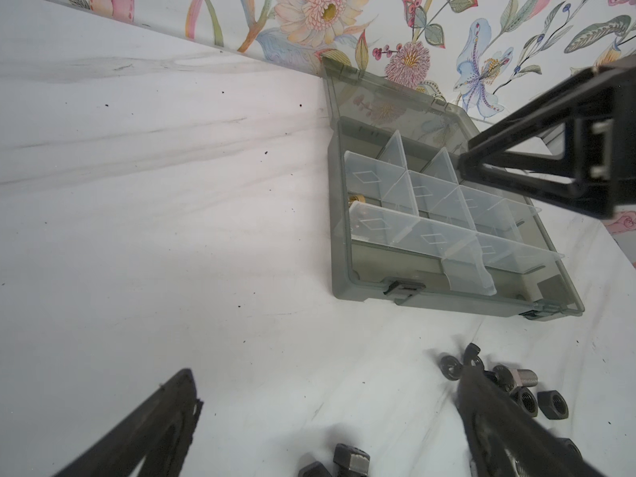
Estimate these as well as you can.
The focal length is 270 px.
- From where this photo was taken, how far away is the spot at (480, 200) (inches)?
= 12.5
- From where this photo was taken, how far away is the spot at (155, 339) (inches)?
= 7.5
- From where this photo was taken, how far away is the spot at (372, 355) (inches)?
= 9.3
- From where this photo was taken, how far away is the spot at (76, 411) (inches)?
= 6.4
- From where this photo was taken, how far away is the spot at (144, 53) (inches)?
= 12.4
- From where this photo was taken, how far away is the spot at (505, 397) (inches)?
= 3.0
